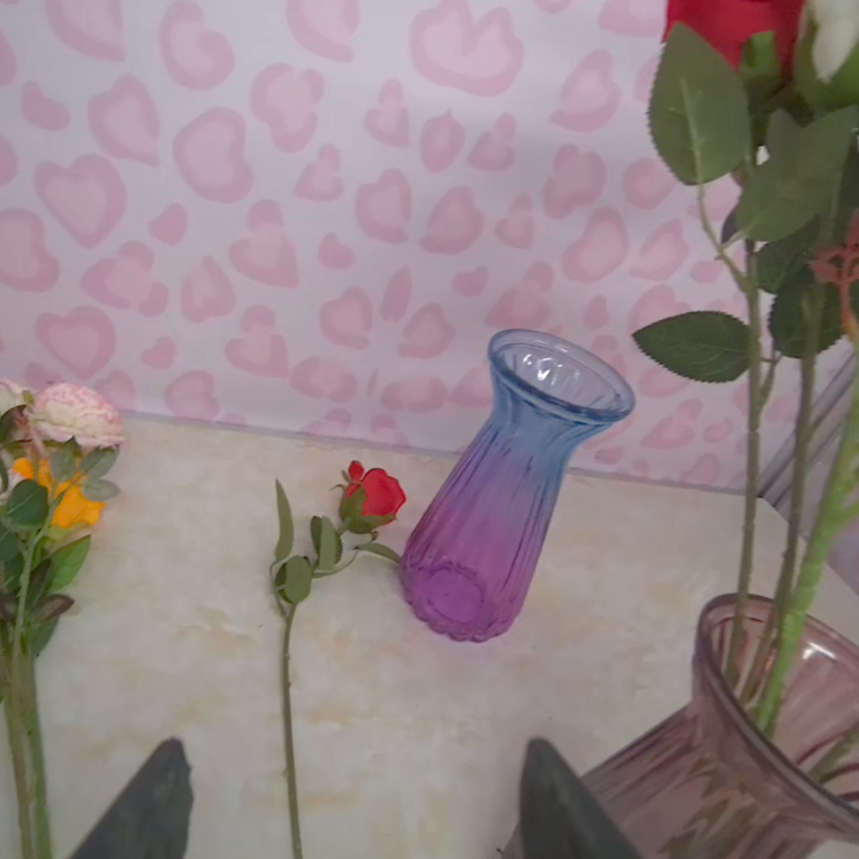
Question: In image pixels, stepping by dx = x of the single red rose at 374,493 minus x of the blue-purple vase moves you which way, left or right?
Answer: left

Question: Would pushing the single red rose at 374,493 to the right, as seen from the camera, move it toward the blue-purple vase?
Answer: yes

